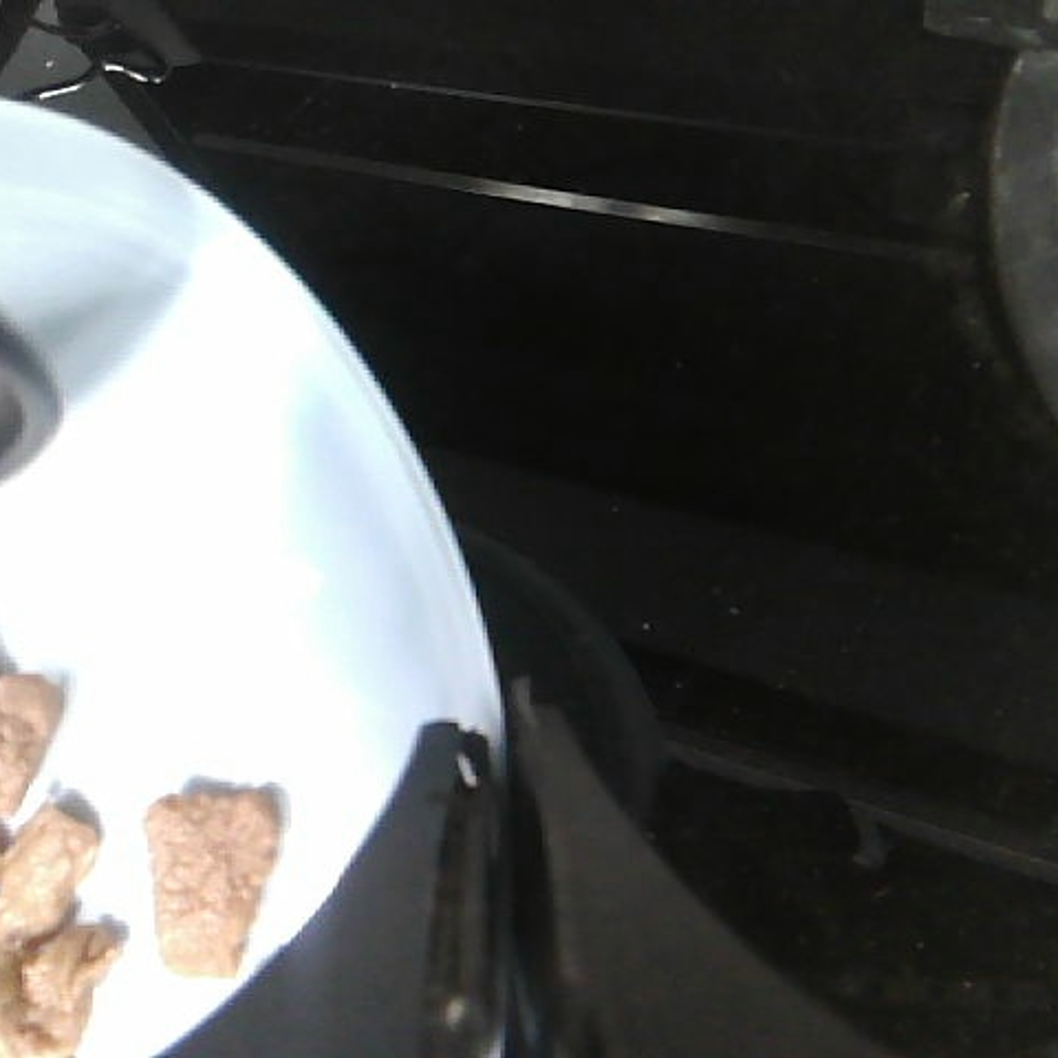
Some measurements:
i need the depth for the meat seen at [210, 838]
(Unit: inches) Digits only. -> 5.4
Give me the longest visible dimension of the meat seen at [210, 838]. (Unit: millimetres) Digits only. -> 22
